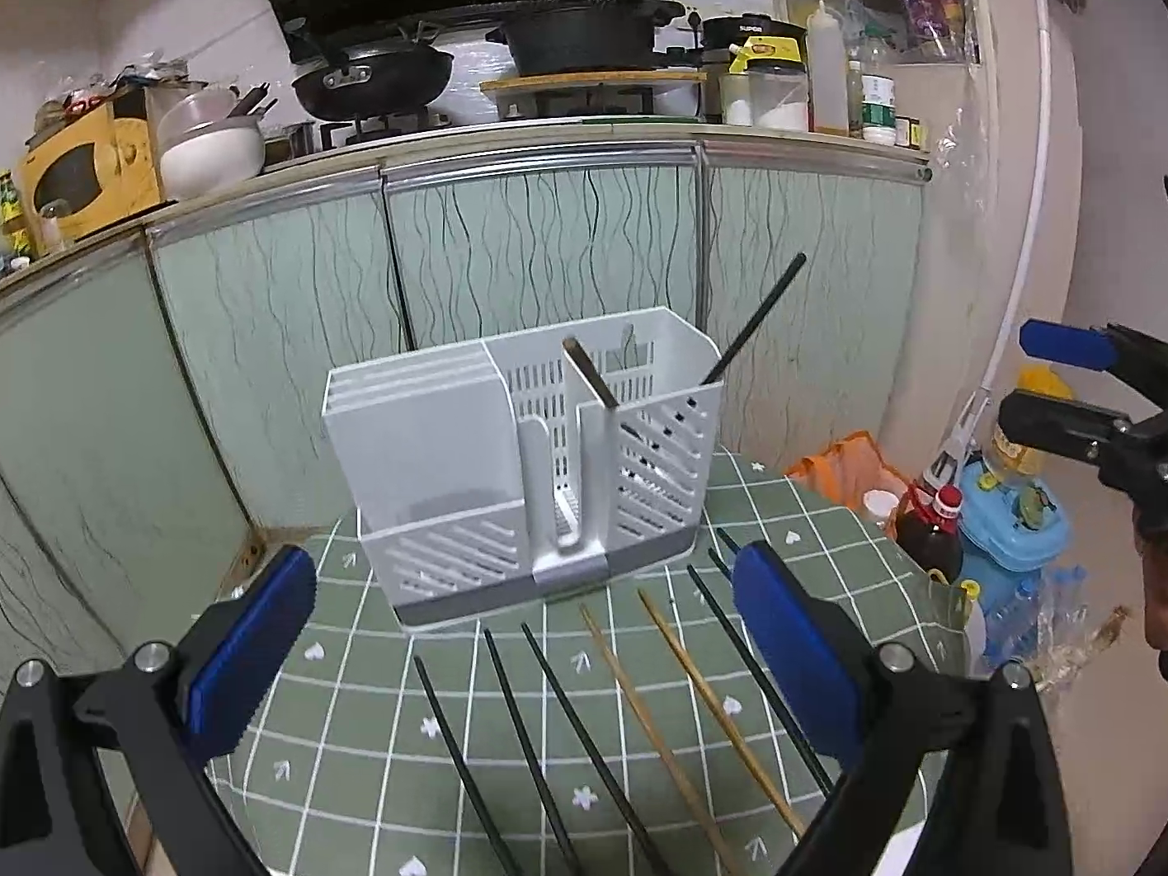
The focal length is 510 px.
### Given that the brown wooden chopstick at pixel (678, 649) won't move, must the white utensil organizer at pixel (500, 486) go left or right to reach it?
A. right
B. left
A

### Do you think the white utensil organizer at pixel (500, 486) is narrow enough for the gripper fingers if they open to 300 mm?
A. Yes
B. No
A

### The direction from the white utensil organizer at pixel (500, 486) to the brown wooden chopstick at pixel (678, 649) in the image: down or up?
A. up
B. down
B

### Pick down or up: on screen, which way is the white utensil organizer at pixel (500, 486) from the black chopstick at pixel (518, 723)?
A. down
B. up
B

